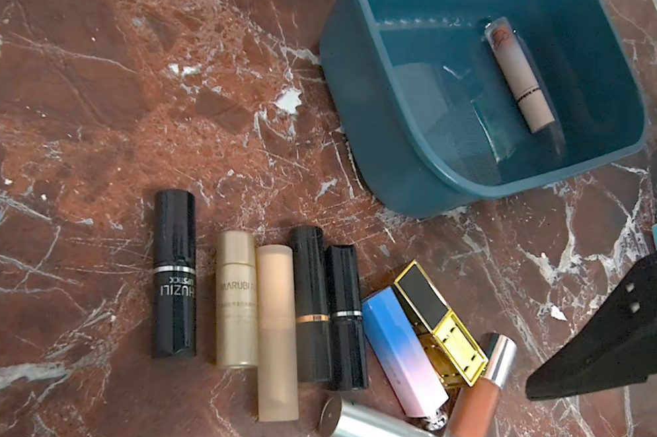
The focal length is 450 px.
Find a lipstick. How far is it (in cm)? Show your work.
Position in the image: (176, 204)
Edge pixels: (174, 356), (175, 189)
Apparent size = sqrt((175 - 174)^2 + (356 - 189)^2) = 167 px
Physical size ≈ 7.5 cm
Depth = focal length * physical size / apparent size = 450 * 7.5 / 167 = 20.2 cm
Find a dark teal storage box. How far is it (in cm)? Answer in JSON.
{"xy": [392, 2], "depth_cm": 31.7}
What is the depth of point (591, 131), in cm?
36.9
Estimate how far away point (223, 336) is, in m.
0.21
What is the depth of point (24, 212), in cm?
20.3
